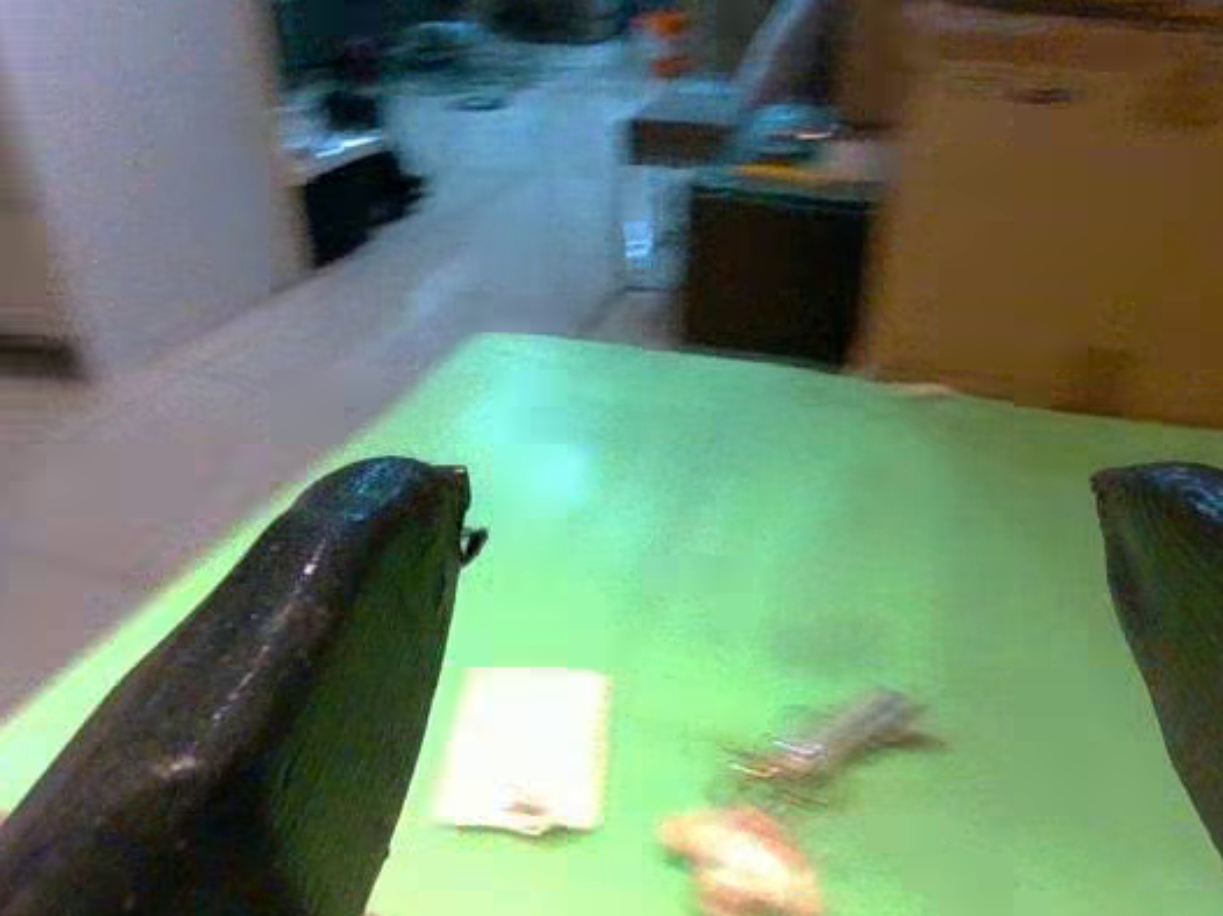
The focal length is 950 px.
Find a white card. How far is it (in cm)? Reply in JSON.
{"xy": [526, 747], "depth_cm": 37.1}
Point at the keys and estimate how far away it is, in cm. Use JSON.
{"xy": [819, 733], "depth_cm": 37.6}
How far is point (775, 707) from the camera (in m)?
0.401
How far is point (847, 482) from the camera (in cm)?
56.9
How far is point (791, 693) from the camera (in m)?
0.409
